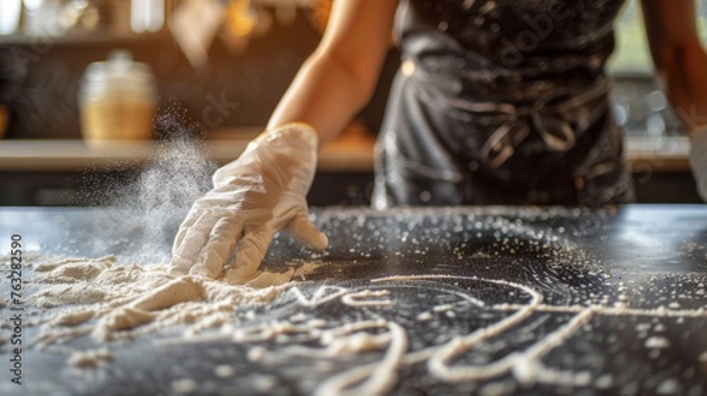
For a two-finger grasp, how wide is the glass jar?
around 0.18 m
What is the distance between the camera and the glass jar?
around 2.46 m
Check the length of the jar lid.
around 0.15 m
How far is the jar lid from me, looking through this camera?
around 2.48 m
